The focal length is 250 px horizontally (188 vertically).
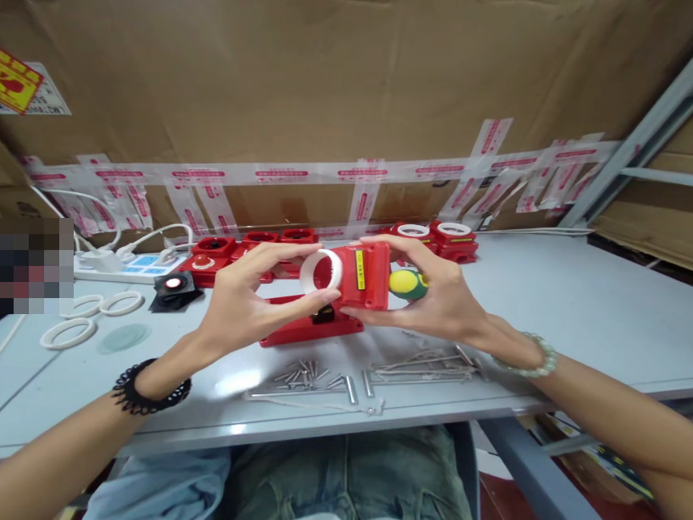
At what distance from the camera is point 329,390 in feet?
0.82

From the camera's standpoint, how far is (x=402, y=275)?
19.5 cm

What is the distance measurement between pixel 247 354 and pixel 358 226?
0.37 m

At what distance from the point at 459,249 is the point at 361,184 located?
0.750 feet

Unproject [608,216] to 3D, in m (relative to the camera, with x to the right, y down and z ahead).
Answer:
(0.537, -0.121, 0.599)

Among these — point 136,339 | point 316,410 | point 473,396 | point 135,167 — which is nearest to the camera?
point 316,410

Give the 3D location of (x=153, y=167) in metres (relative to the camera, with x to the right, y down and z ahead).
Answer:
(-0.306, -0.194, 0.361)

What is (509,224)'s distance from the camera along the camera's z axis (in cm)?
62.4

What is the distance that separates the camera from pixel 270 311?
178 millimetres

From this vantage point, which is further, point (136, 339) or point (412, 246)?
point (136, 339)

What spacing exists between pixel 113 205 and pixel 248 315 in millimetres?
457

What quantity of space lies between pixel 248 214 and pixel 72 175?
0.29 m

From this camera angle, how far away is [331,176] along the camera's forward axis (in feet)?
1.36

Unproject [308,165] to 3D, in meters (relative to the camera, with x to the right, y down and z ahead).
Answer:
(-0.061, -0.198, 0.393)

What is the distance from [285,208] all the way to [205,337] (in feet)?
1.16

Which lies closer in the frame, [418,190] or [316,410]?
[316,410]

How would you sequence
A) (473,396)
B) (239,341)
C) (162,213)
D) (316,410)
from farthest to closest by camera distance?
(162,213), (473,396), (316,410), (239,341)

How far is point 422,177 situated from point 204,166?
0.36m

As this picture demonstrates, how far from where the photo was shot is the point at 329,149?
0.39m

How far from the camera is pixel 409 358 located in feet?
0.97

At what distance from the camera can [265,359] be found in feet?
0.90

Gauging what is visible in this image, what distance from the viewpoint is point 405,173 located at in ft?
1.43

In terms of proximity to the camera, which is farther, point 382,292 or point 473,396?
point 473,396
